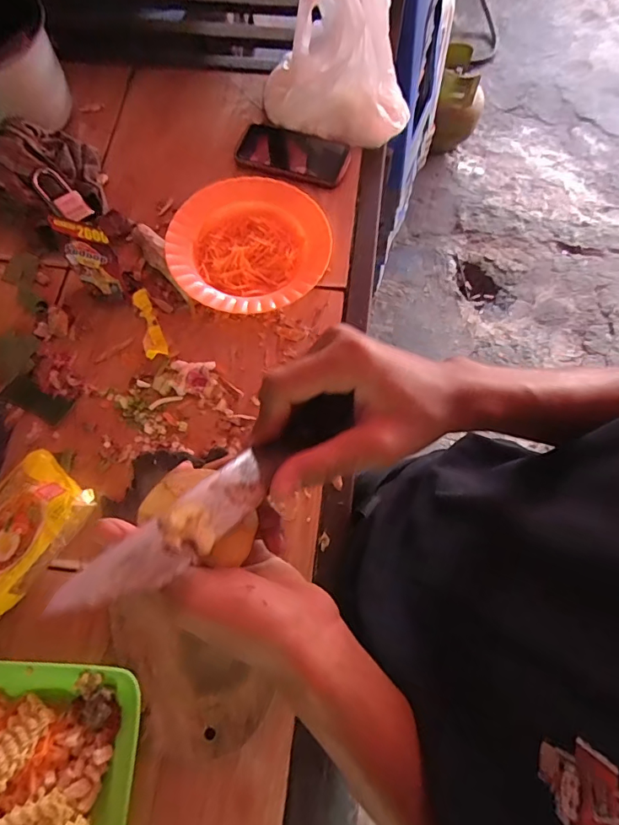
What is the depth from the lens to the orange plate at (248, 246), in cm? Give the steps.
Opposite edges: (164, 245), (332, 245)
Actual size parallel to the image plane: about 23.3 cm
Size in pixels = 332 - 164 = 168 px
Focal length: about 470 px
Depth = focal length * actual size / size in pixels = 470 * 23.3 / 168 = 65.2 cm
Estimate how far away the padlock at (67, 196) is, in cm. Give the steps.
Opposite edges: (37, 168), (82, 221)
Actual size parallel to the image plane: about 10.0 cm
Size in pixels = sqrt((82 - 37)^2 + (221 - 168)^2) = 70 px
Depth = focal length * actual size / size in pixels = 470 * 10.0 / 70 = 67.1 cm
